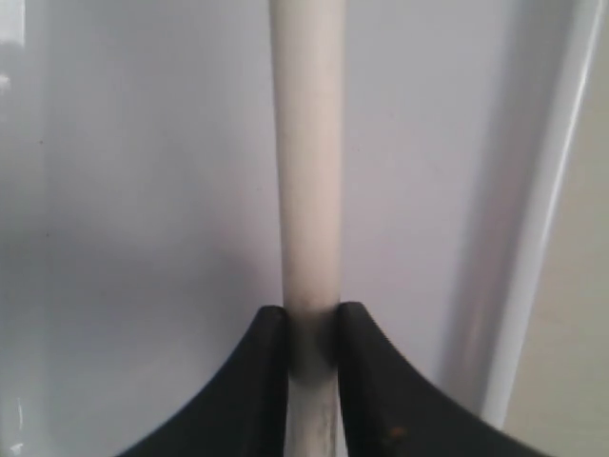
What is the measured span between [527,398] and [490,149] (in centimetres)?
7.5

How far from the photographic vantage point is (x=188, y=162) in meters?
0.16

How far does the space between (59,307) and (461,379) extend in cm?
15.6

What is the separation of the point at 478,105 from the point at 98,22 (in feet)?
0.42

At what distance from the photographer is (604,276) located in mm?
128

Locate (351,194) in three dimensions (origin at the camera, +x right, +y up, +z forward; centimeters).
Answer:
(1.5, 0.5, 14.6)

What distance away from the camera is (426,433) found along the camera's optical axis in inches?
2.55

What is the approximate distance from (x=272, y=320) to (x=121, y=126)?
0.10 meters

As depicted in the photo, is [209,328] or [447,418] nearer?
[447,418]

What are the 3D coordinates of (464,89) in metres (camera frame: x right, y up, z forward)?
(0.045, 0.034, 0.131)

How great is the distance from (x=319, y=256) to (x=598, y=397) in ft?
0.31

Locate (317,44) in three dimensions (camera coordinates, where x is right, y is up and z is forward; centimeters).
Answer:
(0.3, 3.0, 8.5)

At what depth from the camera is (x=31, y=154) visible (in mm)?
182

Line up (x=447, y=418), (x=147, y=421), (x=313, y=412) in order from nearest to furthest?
1. (x=447, y=418)
2. (x=313, y=412)
3. (x=147, y=421)

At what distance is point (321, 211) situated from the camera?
0.10m

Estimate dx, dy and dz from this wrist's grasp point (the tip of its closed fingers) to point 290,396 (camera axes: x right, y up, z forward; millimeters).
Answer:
(-5, -14, 1)

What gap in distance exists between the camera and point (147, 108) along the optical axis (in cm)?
16.3

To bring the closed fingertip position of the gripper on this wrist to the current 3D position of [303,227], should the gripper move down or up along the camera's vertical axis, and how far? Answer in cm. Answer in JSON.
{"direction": "up", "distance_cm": 3.0}

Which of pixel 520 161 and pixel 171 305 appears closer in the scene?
pixel 520 161

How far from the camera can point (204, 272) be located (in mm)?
168

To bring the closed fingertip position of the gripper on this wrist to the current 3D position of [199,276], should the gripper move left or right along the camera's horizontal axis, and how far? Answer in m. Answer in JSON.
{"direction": "left", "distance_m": 0.039}

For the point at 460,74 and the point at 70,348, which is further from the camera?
the point at 70,348

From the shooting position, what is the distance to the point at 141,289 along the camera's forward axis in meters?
0.18

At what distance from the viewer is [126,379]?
0.619ft

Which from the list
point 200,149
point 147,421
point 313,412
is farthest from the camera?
point 147,421

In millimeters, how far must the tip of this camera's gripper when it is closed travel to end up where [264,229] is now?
49
